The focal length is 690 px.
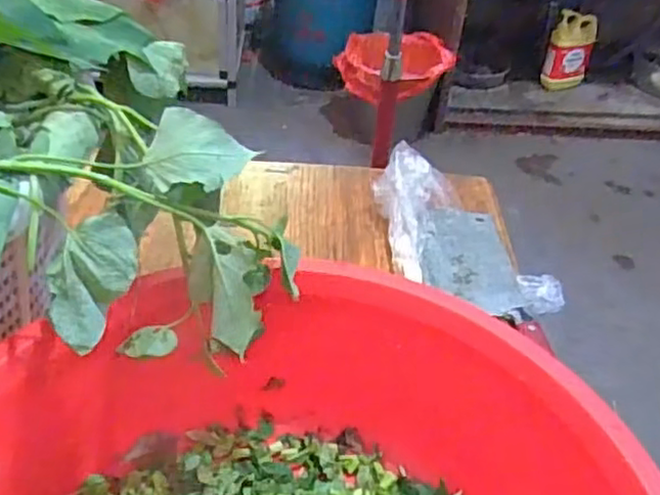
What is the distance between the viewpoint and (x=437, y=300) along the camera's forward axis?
447 mm

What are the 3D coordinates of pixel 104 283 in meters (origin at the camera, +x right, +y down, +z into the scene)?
(-0.119, 0.019, 0.364)

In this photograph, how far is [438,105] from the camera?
1982 mm

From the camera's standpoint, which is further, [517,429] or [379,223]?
[379,223]

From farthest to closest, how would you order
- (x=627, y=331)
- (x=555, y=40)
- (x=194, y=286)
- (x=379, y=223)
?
(x=555, y=40)
(x=627, y=331)
(x=379, y=223)
(x=194, y=286)

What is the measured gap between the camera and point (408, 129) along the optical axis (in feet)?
6.241

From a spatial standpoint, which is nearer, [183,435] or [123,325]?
[123,325]

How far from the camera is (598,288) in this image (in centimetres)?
150.8

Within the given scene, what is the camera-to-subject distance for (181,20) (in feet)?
6.247

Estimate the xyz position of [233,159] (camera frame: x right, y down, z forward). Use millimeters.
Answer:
(-58, -54, 416)

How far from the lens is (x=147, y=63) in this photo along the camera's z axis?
48.6 cm

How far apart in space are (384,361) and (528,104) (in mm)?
1826

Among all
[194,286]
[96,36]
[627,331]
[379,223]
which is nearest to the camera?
[194,286]

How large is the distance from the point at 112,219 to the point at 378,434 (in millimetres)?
245

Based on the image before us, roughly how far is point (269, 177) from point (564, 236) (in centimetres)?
110.2

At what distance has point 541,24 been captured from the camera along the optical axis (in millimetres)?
2035

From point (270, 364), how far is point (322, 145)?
1.509 metres

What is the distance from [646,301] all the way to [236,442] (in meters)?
1.203

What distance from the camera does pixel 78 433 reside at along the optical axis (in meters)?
0.434

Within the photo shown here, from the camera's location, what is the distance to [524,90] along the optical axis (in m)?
2.113

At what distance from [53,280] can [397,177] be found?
0.429 metres

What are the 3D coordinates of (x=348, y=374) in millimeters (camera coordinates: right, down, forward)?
(13, 91, 490)

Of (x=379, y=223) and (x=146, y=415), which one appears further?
(x=379, y=223)
